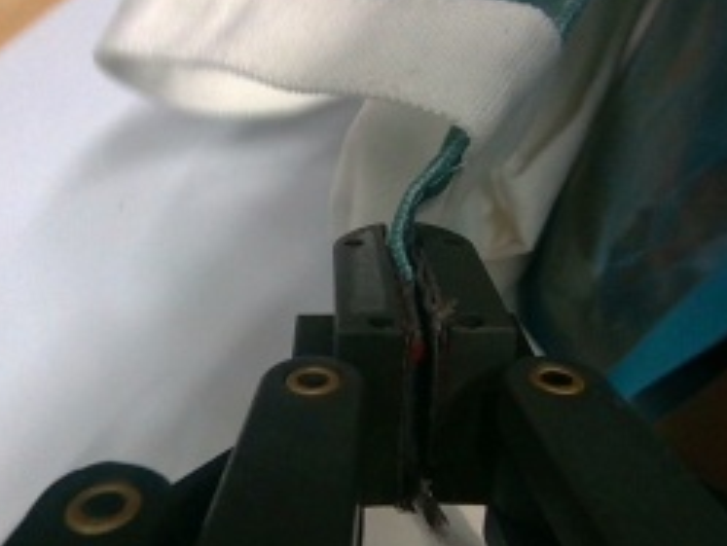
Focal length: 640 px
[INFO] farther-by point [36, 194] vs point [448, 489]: 13.8 cm.
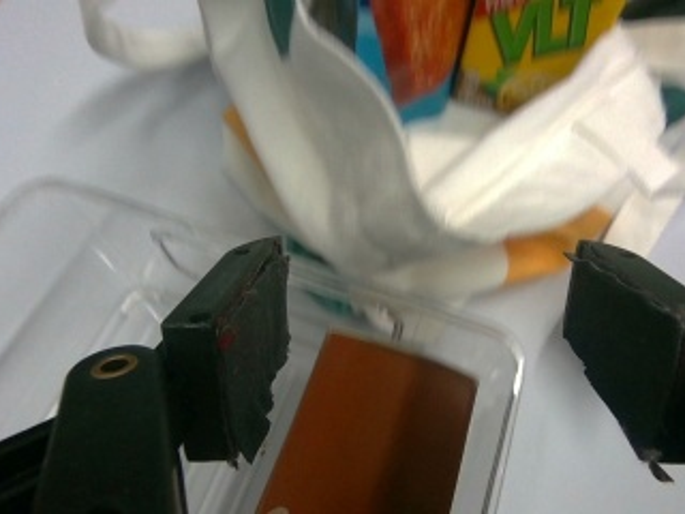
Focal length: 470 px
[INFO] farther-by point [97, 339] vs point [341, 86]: 7.7 cm.
